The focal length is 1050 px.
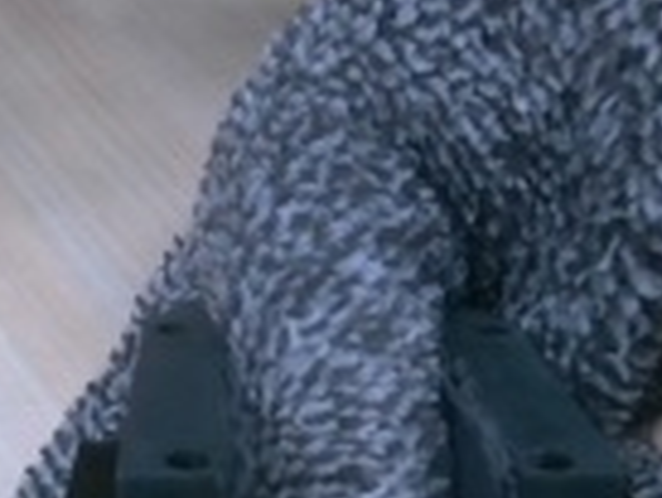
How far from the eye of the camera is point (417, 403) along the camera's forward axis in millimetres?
83

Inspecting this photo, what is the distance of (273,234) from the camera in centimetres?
9.3

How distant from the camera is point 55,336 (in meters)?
0.142

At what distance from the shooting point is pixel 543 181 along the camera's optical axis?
8.7 cm

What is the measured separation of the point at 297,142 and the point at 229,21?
0.255 feet

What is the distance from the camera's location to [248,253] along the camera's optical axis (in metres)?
0.093

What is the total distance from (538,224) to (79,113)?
0.307 feet

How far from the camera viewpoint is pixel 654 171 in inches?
3.13

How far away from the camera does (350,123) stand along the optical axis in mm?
94

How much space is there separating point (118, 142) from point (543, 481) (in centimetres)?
10.4

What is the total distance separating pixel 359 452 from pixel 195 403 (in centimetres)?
1.3

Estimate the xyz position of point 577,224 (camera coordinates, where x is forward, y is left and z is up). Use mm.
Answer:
(86, -19, 2)

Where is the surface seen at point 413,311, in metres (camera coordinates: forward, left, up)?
(0.088, -0.007, -0.005)

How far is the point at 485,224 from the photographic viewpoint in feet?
0.302

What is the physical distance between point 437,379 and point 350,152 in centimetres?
2.2

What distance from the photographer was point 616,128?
0.082m

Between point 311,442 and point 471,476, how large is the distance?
0.49 inches

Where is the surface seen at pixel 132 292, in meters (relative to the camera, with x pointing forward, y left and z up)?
(0.145, 0.028, -0.006)
